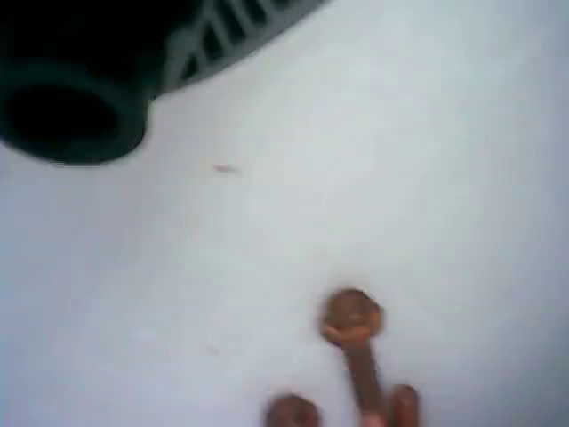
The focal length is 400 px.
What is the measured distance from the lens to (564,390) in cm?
19.3

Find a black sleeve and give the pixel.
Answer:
(66, 111)
